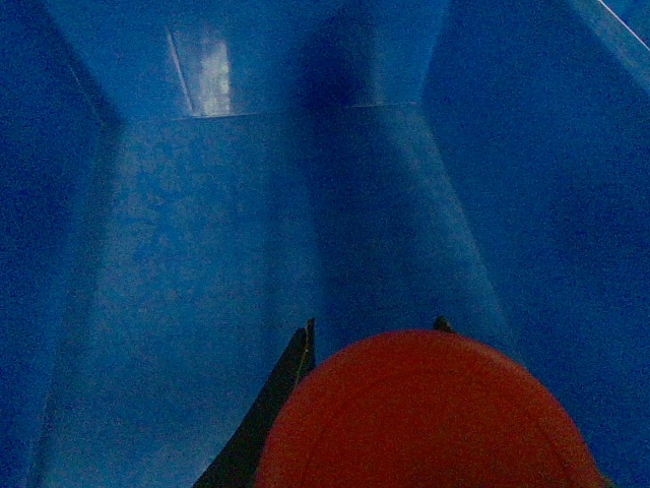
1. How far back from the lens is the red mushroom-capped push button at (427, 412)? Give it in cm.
approximately 6.5 cm
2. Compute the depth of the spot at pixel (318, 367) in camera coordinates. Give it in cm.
approximately 7.3 cm
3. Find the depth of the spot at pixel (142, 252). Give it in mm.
approximately 322 mm
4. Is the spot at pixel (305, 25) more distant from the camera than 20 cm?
yes
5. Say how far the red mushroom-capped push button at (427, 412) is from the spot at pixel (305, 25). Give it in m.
approximately 0.349 m
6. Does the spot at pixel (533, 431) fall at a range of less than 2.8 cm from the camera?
no
